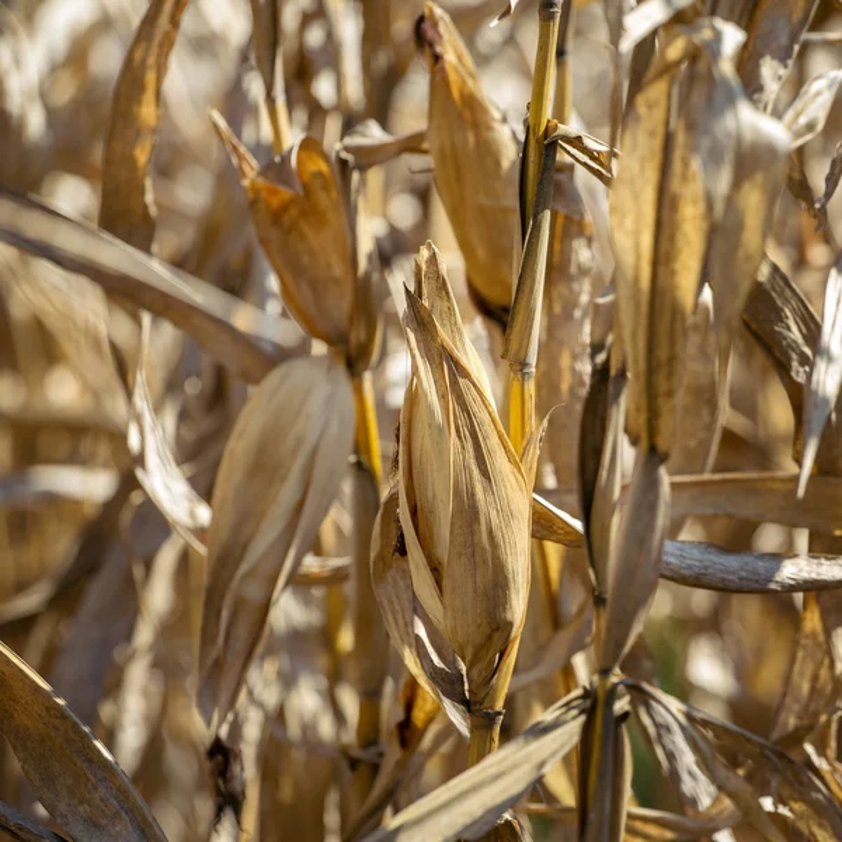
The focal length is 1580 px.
Q1. Which is the more faraway one, the point at (156,54) or the curled dry leaf at (658,250)?
A1. Checking the point at (156,54) against the curled dry leaf at (658,250), the farther from the camera turns out to be the point at (156,54).

Q2. Looking at this photo, what's the depth of the point at (427,539)? Use inches.
A2. The camera is separated from the point at (427,539) by 36.2 inches.

Q3. How far does the camera sit from the sunlit husk at (458,494)? Use inches.
A3. The estimated depth of the sunlit husk at (458,494) from the camera is 34.8 inches.

